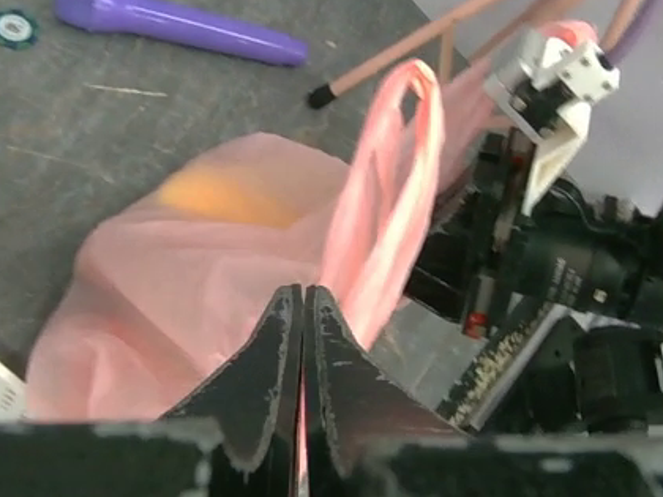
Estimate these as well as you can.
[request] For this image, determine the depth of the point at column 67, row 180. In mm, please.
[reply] Approximately 536 mm
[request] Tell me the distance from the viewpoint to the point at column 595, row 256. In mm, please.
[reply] Approximately 340 mm
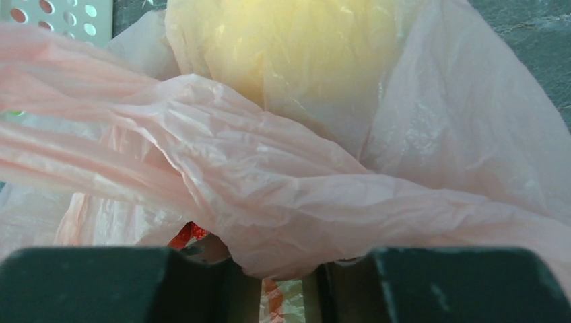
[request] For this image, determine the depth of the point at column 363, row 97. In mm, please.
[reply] Approximately 160 mm
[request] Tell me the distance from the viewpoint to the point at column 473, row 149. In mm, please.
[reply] Approximately 134 mm
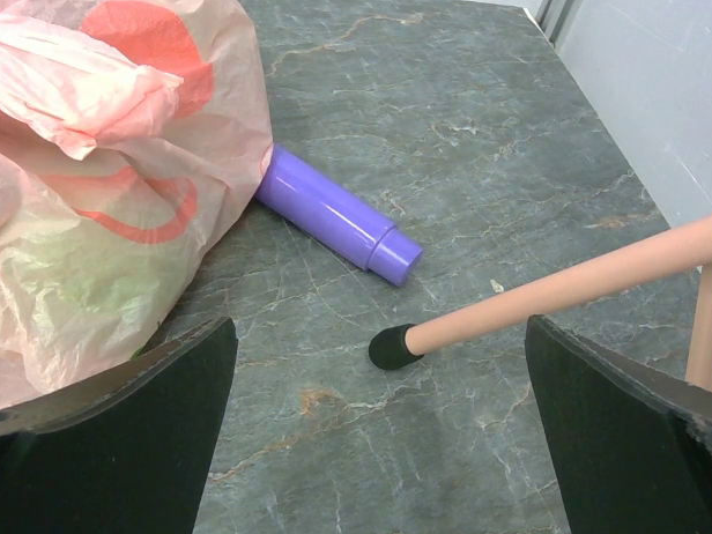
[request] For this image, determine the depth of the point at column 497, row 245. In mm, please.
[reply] Approximately 306 mm
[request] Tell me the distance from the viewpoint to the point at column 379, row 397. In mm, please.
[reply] Approximately 235 mm
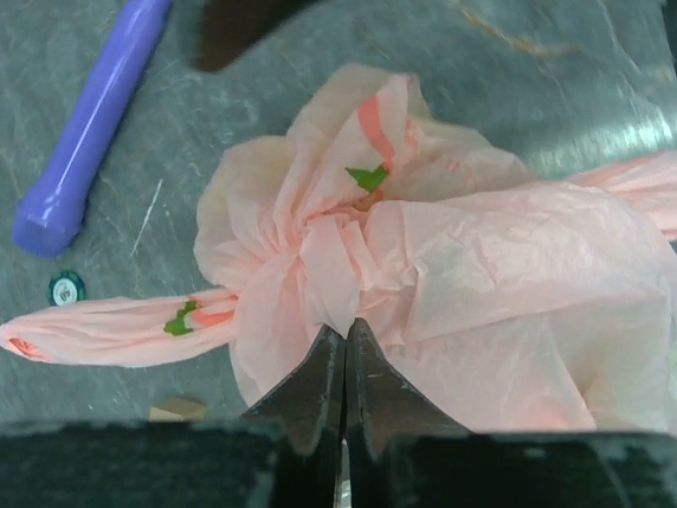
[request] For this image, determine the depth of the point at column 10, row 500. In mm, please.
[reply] Approximately 31 mm
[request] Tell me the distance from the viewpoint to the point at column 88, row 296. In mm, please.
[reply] Approximately 443 mm
